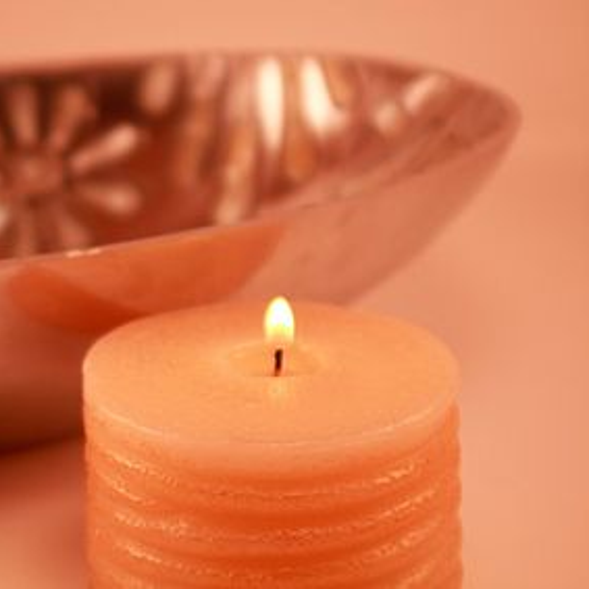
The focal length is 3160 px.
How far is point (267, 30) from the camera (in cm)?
93.5
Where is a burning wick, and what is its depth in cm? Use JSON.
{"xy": [279, 329], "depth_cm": 59.7}
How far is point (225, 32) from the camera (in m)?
0.938
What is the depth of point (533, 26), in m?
0.917
